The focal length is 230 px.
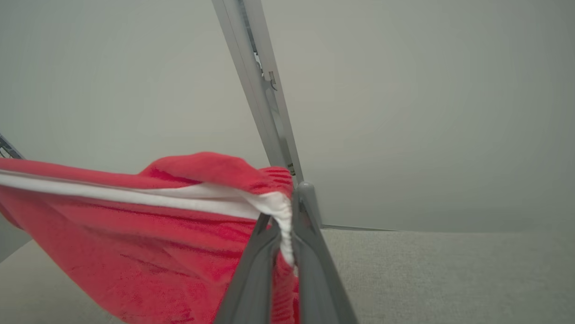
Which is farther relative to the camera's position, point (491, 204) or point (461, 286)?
point (491, 204)

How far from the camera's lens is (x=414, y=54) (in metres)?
0.36

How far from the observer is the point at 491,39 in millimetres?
318

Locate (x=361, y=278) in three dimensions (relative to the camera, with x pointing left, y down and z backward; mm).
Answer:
(-75, 117, -223)

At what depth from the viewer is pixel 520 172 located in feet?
1.30

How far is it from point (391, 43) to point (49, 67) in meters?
0.80

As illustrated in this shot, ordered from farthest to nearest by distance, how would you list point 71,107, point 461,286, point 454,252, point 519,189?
point 71,107 > point 519,189 > point 454,252 > point 461,286

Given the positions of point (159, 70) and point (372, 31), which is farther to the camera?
point (159, 70)

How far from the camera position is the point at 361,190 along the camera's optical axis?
0.53 meters

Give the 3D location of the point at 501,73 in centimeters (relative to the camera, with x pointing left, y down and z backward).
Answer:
(-31.2, -12.9, -33.4)

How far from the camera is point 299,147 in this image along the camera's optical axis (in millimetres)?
518

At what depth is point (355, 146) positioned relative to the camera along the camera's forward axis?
1.565 ft

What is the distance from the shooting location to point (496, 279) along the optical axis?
0.626 feet

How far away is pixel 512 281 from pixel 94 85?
85.9 centimetres

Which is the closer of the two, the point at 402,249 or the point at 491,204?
the point at 402,249

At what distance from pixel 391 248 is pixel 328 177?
304mm

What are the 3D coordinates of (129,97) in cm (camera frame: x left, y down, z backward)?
(39.7, -16.2, -57.7)

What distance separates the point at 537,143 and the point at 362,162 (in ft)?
0.92

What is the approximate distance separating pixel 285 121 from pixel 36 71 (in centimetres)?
67.4

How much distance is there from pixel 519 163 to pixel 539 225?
0.551 ft

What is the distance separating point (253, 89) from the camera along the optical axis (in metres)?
0.47

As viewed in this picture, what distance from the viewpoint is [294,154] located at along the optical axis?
0.53m

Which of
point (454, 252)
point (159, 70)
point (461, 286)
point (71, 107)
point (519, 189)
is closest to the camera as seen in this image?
point (461, 286)
